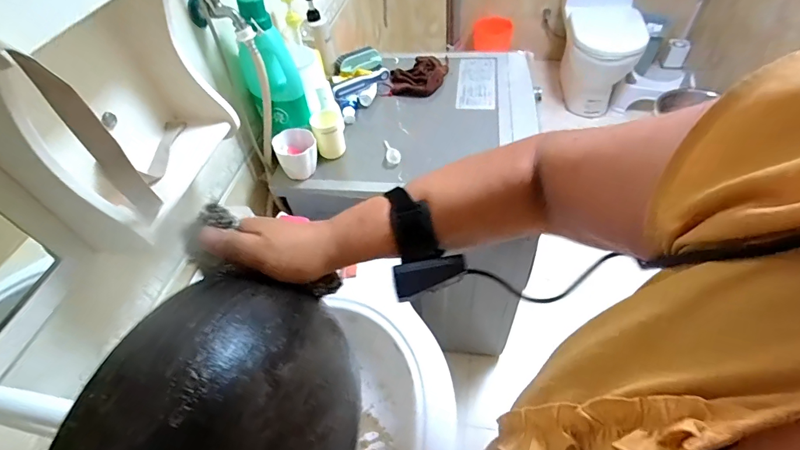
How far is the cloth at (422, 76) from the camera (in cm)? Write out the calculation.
Endpoints: (390, 72), (448, 72)
True size ≈ 16.0 cm
Size in the image = 448 − 390 = 58 px
Focal length ≈ 390 px
Distance = focal length × true size / size in the image = 390 × 16.0 / 58 = 107.6 cm
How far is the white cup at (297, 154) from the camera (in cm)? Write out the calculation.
Endpoints: (294, 128), (294, 180)
True size ≈ 11.5 cm
Size in the image = 180 − 128 = 52 px
Distance = focal length × true size / size in the image = 390 × 11.5 / 52 = 86.2 cm
